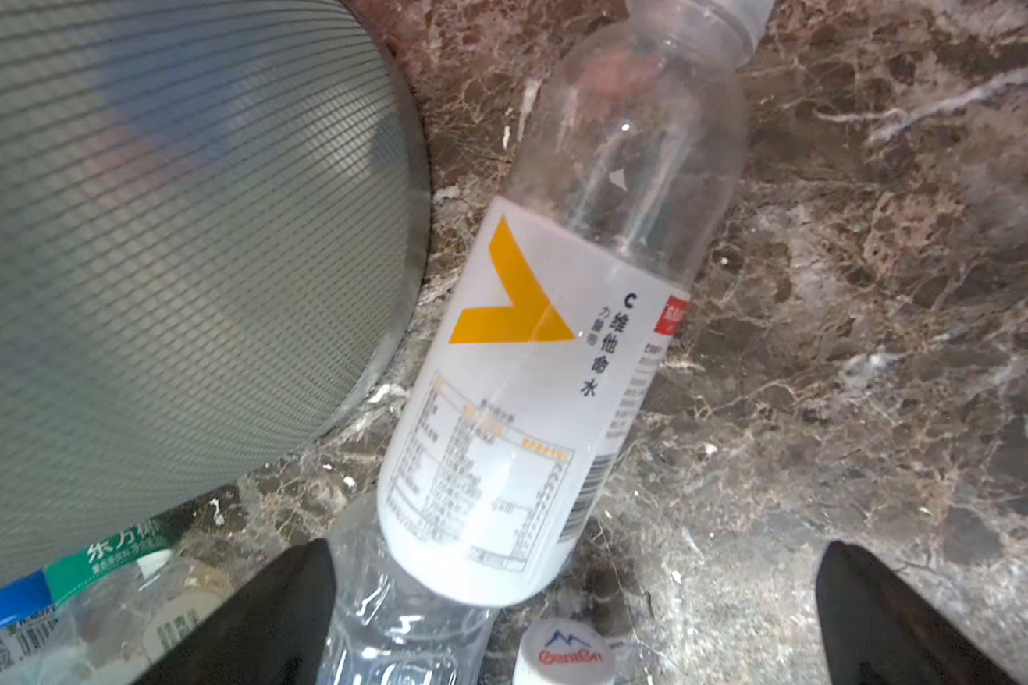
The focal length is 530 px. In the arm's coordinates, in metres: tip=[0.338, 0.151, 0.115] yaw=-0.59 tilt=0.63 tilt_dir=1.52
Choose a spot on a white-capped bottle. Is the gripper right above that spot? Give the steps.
White-capped bottle: at (570, 297)
Spot straight below the gripper: (663, 437)
Error right in the picture ≈ -0.011 m
Error up in the picture ≈ 0.047 m
Picture right, in the arm's axes = (cos(yaw), sin(yaw)) = (cos(-0.59), sin(-0.59)) = (0.831, -0.556)
Picture up, in the arm's axes = (-sin(yaw), cos(yaw)) = (0.556, 0.831)
Move = error right · picture right + error up · picture up = -0.011 · (0.831, -0.556) + 0.047 · (0.556, 0.831) = (0.017, 0.045) m
New position = tip + move = (0.338, 0.151) + (0.017, 0.045) = (0.355, 0.196) m
Length of the move = √(0.017² + 0.045²) = 0.048 m
Lined up (within 0.02 m)? 0.048 ≥ 0.02, so no
